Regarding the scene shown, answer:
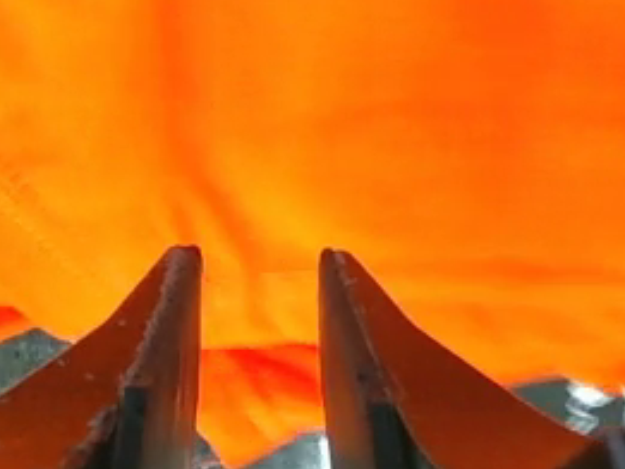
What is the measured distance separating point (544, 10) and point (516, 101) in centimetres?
1.8

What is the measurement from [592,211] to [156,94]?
3.46 inches

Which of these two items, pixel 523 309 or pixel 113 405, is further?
pixel 523 309

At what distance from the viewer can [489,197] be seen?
0.18 metres

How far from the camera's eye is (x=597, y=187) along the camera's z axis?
0.18 meters

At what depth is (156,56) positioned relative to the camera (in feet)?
0.60

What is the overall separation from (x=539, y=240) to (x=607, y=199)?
1.5cm

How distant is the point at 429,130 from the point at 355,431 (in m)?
0.10

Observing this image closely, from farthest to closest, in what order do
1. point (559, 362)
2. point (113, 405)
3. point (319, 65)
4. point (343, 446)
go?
1. point (559, 362)
2. point (319, 65)
3. point (343, 446)
4. point (113, 405)

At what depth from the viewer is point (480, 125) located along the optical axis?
7.12 inches

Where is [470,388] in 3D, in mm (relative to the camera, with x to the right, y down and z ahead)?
(15, 15, 93)

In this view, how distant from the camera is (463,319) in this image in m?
0.20

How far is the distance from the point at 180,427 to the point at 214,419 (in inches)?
3.81

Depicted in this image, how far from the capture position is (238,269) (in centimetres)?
19.6

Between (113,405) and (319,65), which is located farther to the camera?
(319,65)

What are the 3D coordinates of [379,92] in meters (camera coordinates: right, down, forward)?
(0.013, -0.028, 0.181)

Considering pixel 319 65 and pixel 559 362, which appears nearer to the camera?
pixel 319 65

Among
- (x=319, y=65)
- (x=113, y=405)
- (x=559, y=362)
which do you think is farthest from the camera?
(x=559, y=362)

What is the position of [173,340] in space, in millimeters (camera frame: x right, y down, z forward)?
(-17, 12, 112)

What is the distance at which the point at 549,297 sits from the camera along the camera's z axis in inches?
7.54

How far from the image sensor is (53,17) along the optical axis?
0.604 feet

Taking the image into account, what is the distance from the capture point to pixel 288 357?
209 millimetres
